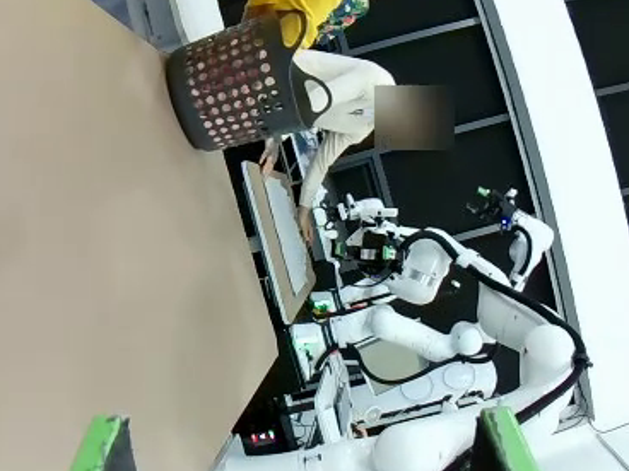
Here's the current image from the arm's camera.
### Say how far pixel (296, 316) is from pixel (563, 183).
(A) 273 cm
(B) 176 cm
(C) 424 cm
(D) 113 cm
(A) 273 cm

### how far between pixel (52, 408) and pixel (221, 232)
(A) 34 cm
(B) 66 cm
(B) 66 cm

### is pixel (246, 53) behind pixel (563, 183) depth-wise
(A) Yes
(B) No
(B) No

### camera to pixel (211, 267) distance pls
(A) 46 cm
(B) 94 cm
(B) 94 cm

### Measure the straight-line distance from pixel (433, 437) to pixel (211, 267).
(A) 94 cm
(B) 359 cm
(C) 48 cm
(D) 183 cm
(C) 48 cm

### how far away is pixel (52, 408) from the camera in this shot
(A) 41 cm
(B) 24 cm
(A) 41 cm

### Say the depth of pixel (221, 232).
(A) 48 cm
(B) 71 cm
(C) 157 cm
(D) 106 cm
(D) 106 cm

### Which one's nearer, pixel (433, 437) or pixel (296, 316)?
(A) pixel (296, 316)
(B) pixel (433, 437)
(B) pixel (433, 437)

